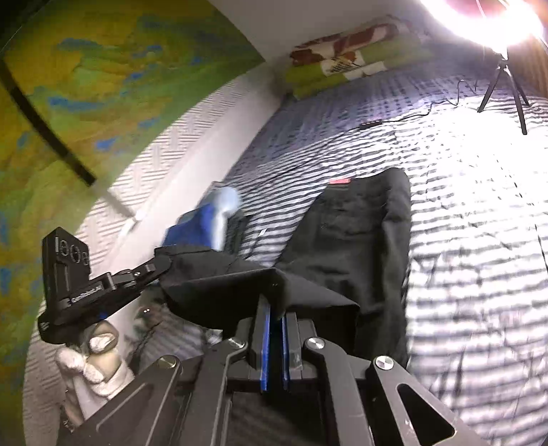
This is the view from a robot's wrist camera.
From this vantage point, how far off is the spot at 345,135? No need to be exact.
~59 centimeters.

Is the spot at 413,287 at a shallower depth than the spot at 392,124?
Yes.

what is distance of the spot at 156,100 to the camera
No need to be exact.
~68 centimeters.

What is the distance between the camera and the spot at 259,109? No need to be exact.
~116 centimeters.

